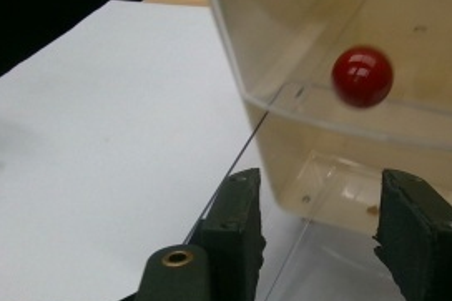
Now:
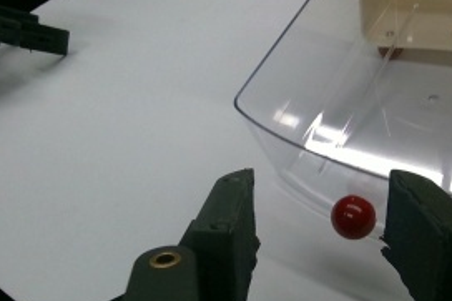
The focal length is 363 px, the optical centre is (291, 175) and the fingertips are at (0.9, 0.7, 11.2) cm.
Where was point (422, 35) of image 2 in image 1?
[335, 212]
